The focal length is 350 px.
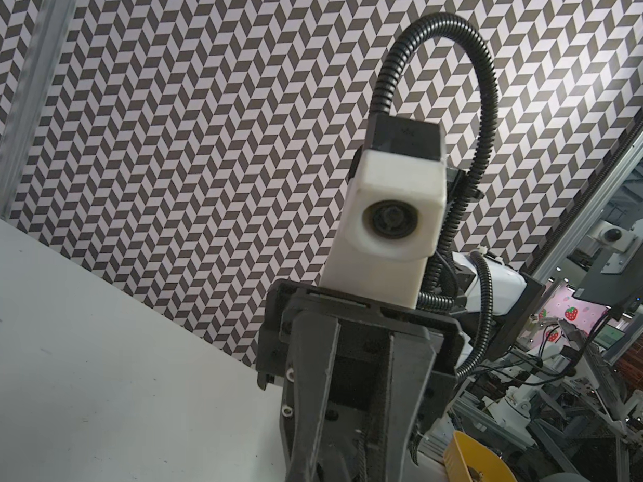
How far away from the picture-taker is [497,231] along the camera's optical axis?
28.62 inches

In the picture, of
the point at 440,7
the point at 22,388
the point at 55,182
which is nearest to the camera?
the point at 22,388

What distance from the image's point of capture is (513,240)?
73.0 centimetres

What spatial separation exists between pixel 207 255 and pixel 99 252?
239 mm

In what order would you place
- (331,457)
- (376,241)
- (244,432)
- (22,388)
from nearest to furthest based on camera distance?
(331,457)
(376,241)
(22,388)
(244,432)

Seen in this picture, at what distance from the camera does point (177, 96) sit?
686 millimetres

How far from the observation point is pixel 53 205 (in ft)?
2.360

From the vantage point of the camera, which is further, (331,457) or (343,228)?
(343,228)

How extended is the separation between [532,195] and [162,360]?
0.750 metres

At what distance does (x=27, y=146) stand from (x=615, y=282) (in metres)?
1.132

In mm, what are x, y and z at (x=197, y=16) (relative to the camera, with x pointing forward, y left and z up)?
(663, 225, 376)

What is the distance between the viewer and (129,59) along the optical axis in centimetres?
67.3

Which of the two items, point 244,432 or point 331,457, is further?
point 244,432

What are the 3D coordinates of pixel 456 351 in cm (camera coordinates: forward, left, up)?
(17.4, -6.7, -5.2)

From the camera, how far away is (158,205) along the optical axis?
2.370 ft

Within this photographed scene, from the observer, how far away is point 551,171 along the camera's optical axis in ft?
2.312

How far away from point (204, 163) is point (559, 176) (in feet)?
2.266

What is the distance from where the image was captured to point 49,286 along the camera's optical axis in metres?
0.568

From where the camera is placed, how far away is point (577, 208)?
70.6 centimetres

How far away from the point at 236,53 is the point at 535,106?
21.91 inches

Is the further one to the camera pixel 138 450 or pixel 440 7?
pixel 440 7

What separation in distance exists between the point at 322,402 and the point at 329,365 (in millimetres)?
15

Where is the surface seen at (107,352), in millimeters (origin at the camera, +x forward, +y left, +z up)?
(518, 334, -167)
